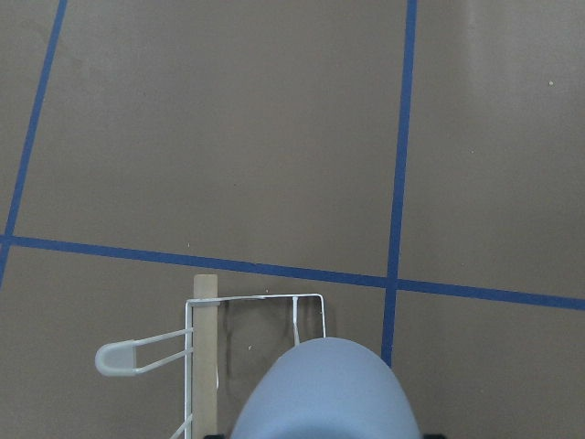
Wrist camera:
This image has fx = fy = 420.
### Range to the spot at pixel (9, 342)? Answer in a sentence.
I'd say 43.2 centimeters.

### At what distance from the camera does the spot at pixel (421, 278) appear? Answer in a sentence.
I'd estimate 39.8 centimeters.

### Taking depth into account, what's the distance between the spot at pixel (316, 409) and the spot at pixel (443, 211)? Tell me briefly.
roughly 31.9 centimeters

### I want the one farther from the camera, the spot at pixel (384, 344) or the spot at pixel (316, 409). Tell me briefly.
The spot at pixel (384, 344), I'd say.

